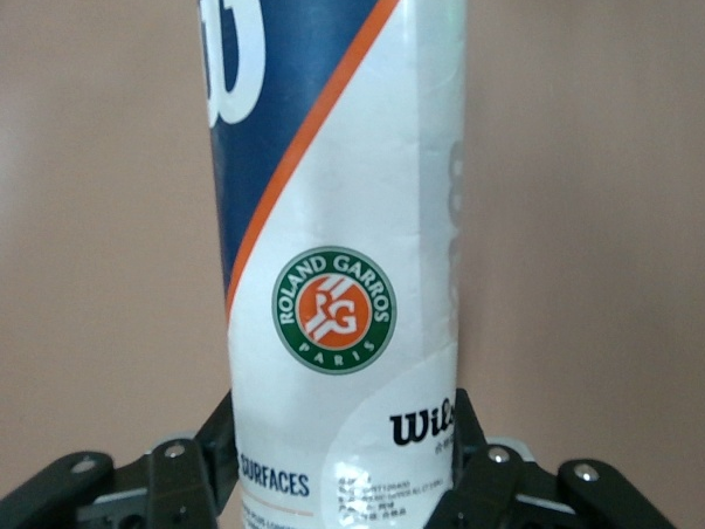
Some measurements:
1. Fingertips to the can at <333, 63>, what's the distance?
12.4 cm
